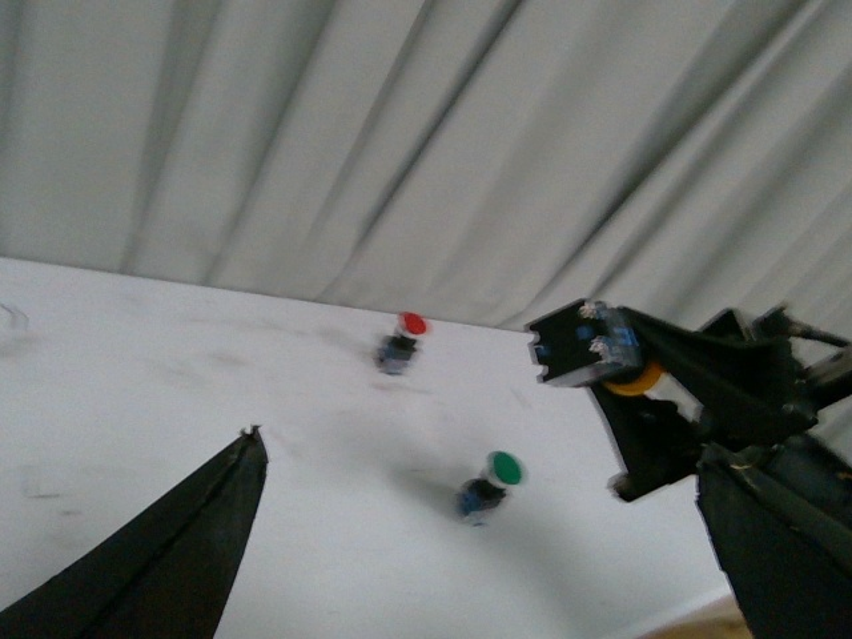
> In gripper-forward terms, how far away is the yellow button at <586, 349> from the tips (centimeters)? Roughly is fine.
Around 14 cm to go.
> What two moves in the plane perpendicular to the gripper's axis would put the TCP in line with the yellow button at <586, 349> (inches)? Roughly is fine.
Move 3 in to the right and 3 in down.
